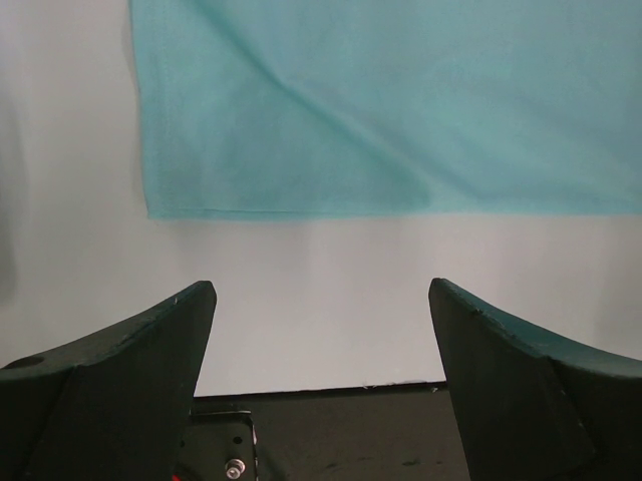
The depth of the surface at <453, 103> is 0.244 m.
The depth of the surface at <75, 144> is 0.236 m.
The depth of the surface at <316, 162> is 0.246 m.
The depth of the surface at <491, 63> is 0.241 m.
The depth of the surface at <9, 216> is 0.243 m.
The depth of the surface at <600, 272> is 0.273 m.
